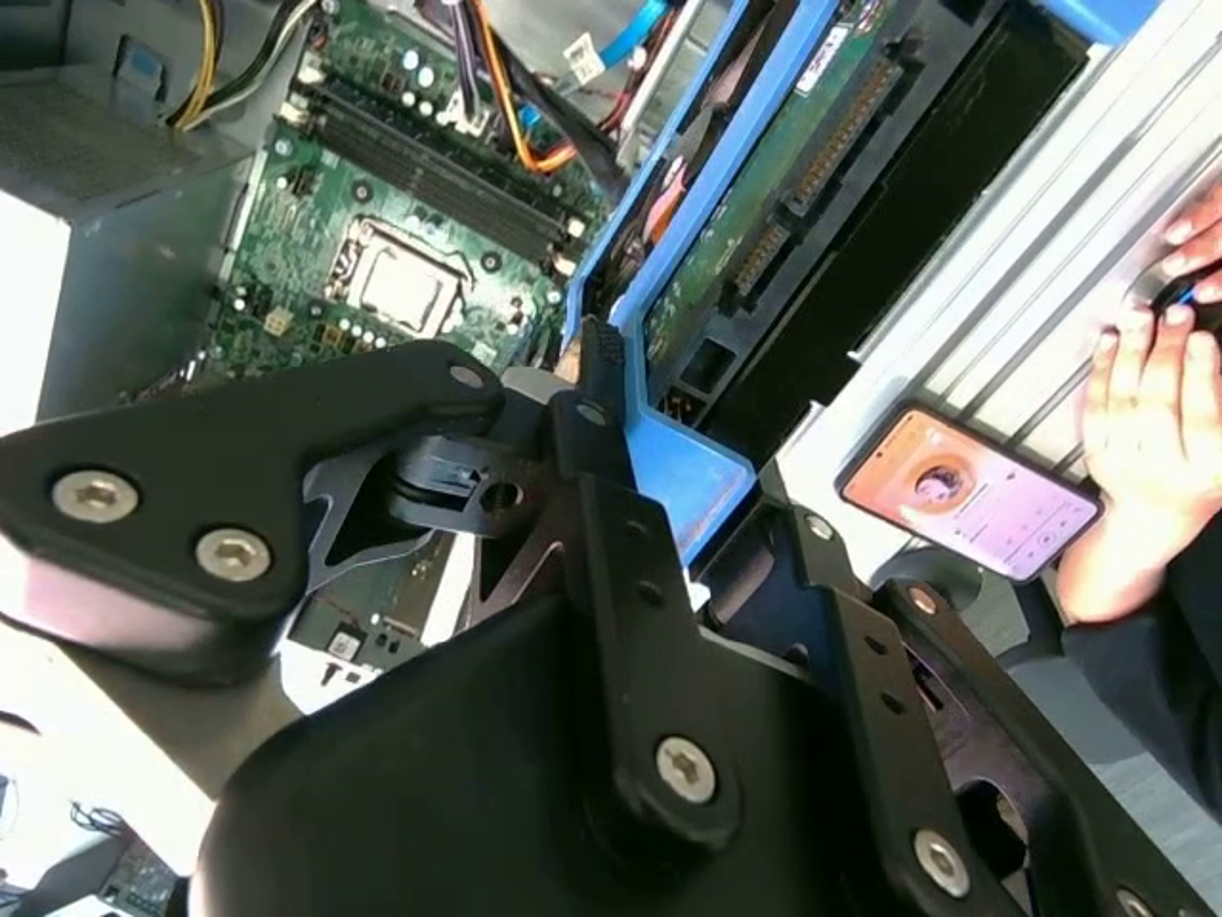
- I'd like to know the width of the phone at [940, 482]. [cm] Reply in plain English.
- 7.4 cm or so.
